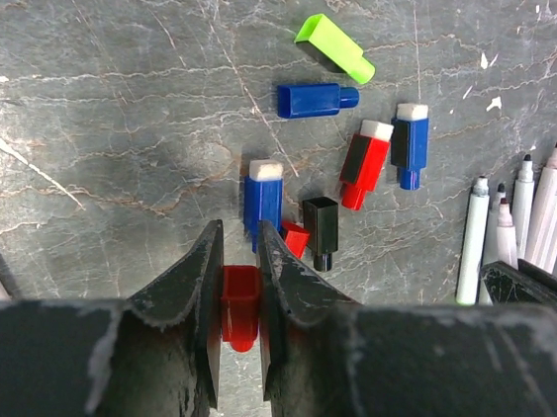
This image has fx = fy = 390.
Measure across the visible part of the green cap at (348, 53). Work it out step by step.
Real size: about 3.5 cm
Endpoints: (303, 24), (374, 70)
Apparent size = sqrt((374 - 303)^2 + (70 - 24)^2) = 85 px
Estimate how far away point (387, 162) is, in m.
0.188
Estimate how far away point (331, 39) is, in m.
0.148
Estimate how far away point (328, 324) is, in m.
0.039
